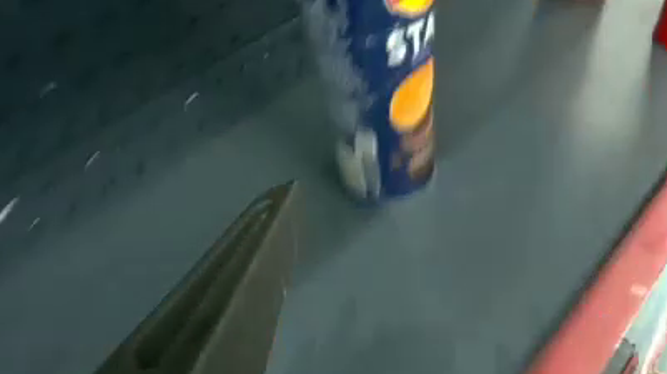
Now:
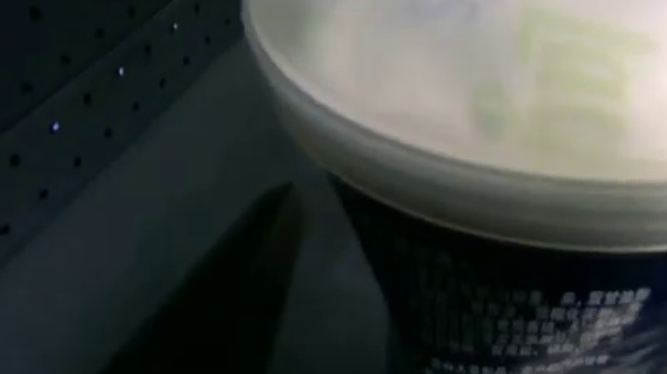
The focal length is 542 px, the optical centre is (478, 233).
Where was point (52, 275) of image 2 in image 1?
[279, 116]
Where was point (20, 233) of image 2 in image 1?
[268, 87]
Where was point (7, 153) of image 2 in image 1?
[275, 36]
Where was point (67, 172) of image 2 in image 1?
[301, 57]
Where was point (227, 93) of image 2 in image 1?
hidden
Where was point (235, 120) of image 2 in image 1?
hidden
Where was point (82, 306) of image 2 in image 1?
[291, 137]
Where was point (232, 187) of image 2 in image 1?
hidden
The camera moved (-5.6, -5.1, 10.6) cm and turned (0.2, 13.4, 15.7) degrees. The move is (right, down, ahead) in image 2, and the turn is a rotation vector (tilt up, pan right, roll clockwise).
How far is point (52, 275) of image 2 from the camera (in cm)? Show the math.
Same point in image 1: (279, 116)
Lens distortion: small
Corrected for the turn = (279, 116) rotated by (-0.2, -13.4, -15.7) degrees = (91, 187)
Parallax in y = 187 - 275 = -88 px
Pixels from centre = 187 - 233 = -46 px
Depth = (focal length * move down - pixels from centre * move ahead) / parallax = (542 * (-5.1) - (-46) * 10.6) / (-88) = (-2764.2 - (-487.6)) / (-88) = -2276.6 / (-88) = 25.9 cm
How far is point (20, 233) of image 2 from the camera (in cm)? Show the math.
Same point in image 1: (268, 87)
Lens distortion: small
Corrected for the turn = (268, 87) rotated by (-0.2, -13.4, -15.7) degrees = (68, 158)
Parallax in y = 158 - 233 = -75 px
Pixels from centre = 158 - 233 = -75 px
Depth = (focal length * move down - pixels from centre * move ahead) / parallax = (542 * (-5.1) - (-75) * 10.6) / (-75) = (-2764.2 - (-795)) / (-75) = -1969.2 / (-75) = 26.3 cm
